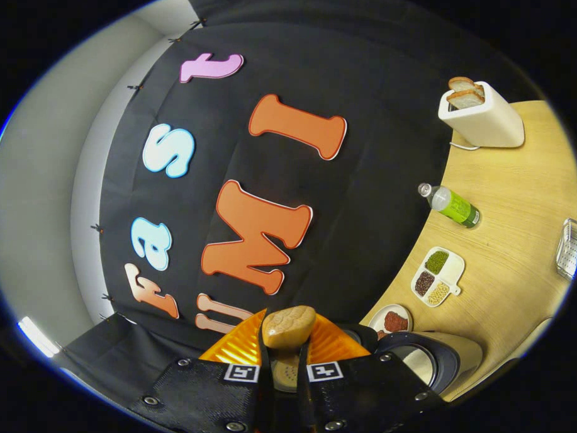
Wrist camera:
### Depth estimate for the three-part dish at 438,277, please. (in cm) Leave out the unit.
40.3

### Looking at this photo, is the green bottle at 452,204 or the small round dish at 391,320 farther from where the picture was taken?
small round dish

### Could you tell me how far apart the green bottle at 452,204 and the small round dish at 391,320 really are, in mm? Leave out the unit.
447

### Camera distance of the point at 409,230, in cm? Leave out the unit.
60.0

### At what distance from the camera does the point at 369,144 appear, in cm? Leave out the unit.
54.5

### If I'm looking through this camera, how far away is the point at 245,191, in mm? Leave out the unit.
597

